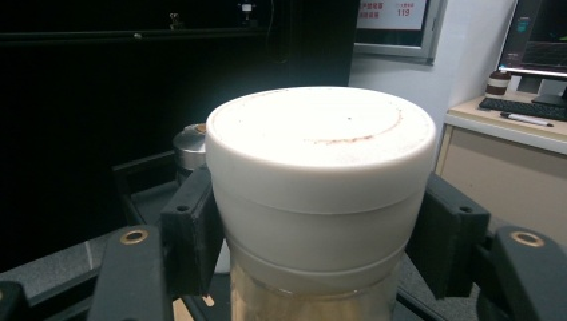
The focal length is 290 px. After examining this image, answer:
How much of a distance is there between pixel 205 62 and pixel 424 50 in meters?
0.937

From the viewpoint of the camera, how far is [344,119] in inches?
2.88

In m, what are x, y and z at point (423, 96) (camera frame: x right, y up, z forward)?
(0.630, 0.284, 1.301)

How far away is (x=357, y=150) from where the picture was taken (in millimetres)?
61

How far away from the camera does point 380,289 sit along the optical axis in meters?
0.076

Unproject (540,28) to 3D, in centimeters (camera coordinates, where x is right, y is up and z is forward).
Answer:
(110.4, 56.3, 123.9)

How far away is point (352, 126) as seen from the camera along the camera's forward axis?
70 millimetres

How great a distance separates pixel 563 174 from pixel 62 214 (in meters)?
1.863

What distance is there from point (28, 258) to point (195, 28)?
110.5 cm

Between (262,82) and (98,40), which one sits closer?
(98,40)

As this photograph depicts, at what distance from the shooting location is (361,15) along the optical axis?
1397mm

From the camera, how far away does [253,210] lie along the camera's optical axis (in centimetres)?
6.4

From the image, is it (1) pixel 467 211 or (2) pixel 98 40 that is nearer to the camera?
(1) pixel 467 211

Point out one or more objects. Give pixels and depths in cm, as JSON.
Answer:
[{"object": "jar", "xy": [318, 194], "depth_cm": 5.8}]

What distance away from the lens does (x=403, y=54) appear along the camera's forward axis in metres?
1.303

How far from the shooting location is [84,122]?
1.055m

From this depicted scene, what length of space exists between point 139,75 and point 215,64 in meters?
0.320

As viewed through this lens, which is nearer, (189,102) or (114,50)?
(114,50)
